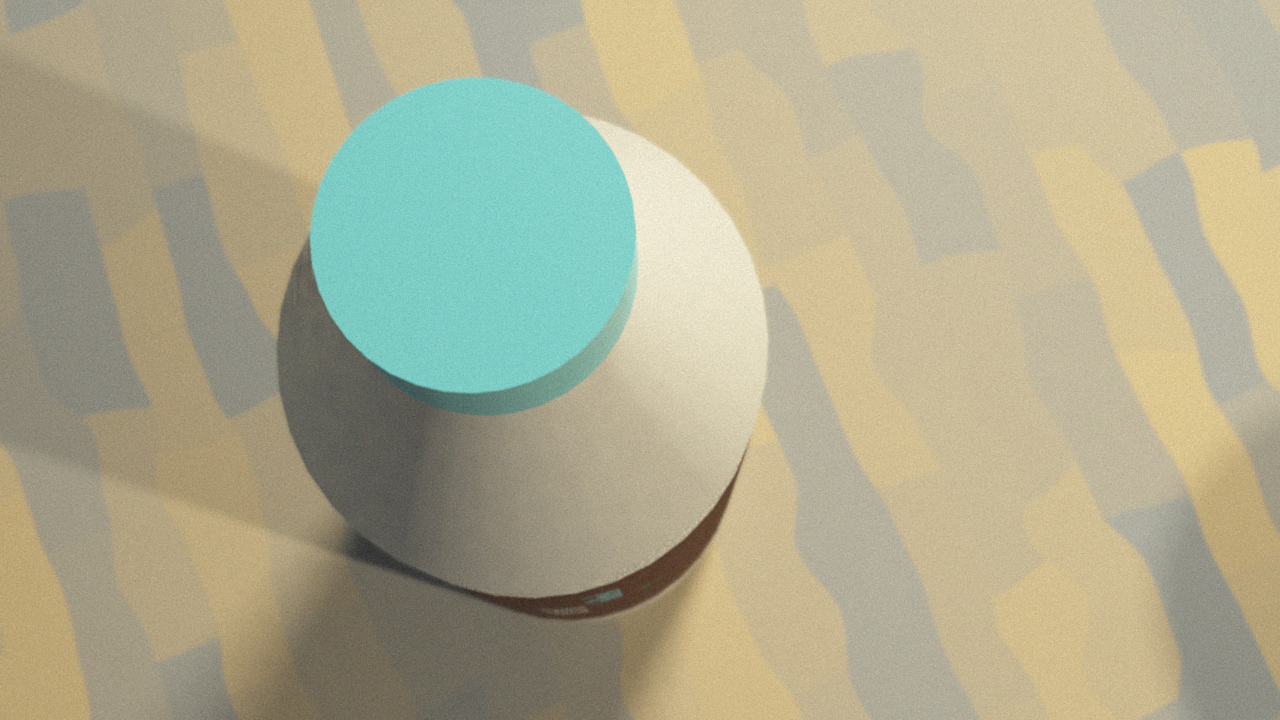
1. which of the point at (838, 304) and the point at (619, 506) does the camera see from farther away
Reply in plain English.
Looks like the point at (838, 304).
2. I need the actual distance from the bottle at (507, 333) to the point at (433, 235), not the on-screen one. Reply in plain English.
Approximately 1 cm.
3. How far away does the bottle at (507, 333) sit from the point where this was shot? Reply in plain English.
It's 15 cm away.
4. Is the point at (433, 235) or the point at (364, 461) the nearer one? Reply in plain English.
Going with the point at (433, 235).
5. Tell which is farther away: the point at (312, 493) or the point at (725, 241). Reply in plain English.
The point at (312, 493), I'd say.
